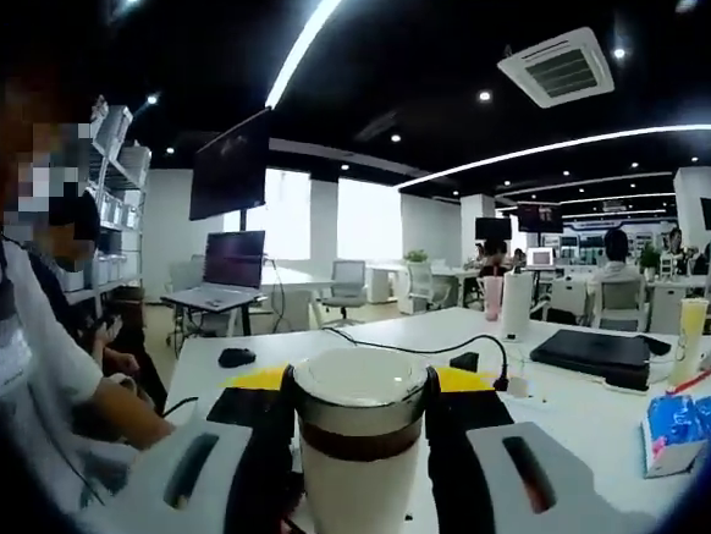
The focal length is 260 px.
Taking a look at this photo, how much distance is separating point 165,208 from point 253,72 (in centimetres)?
298.2

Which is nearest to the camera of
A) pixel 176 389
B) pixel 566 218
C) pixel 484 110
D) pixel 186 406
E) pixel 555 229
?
pixel 186 406

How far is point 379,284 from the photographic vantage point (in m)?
4.830

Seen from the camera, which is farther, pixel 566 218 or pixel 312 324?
pixel 566 218

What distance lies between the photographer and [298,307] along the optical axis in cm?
284.5

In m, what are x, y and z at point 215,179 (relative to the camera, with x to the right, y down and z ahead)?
(-0.585, -0.359, 0.917)

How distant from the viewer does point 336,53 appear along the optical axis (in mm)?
1891

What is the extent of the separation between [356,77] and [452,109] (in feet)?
4.470

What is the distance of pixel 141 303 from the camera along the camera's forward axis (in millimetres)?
2198

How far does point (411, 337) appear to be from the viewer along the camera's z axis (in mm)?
812

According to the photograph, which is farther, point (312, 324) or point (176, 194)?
point (176, 194)

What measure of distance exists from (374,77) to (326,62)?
0.571 m

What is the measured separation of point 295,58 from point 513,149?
3.810 metres

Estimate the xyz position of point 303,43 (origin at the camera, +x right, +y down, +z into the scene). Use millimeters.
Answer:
(-407, -1709, 1396)

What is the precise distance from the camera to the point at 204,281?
101.0cm

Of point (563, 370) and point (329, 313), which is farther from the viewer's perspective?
point (329, 313)

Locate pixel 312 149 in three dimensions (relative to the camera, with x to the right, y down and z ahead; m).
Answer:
(-0.742, -1.986, 4.024)

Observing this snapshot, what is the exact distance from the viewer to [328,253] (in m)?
5.094

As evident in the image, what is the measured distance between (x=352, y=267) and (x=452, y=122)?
2564 millimetres

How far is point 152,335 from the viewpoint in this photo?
93.62 inches

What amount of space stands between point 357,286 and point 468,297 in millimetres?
1680

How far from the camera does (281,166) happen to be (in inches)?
182.76

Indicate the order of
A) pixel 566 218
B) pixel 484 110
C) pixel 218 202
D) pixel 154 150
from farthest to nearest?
pixel 566 218 > pixel 154 150 > pixel 484 110 > pixel 218 202
